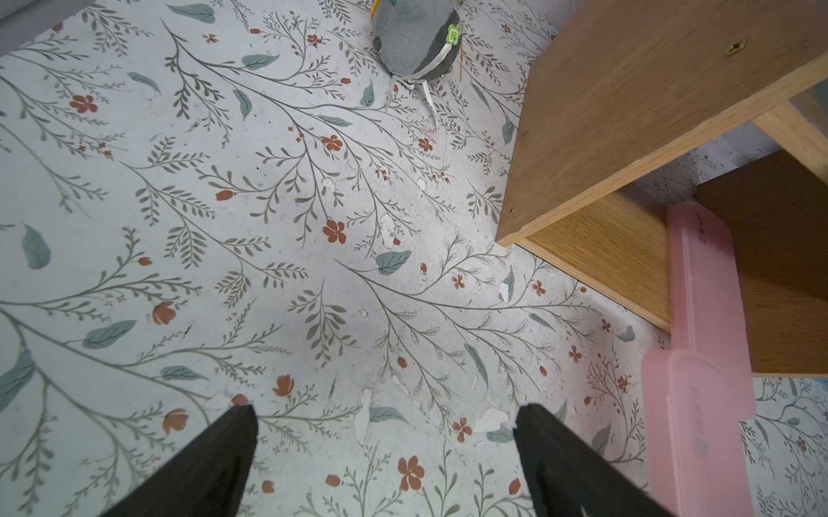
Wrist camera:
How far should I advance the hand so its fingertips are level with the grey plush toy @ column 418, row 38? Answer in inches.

8.8 in

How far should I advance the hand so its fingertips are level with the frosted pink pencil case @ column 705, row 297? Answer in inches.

7.0 in

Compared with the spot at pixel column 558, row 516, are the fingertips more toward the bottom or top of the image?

top

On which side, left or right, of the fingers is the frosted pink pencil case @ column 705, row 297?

right

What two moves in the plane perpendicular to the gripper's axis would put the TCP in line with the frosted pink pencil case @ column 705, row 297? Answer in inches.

12.3 in right, 3.0 in down

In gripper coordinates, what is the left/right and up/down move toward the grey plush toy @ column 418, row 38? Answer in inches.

0.8 in right, 5.1 in up

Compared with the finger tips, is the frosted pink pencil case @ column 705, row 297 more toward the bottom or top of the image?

top

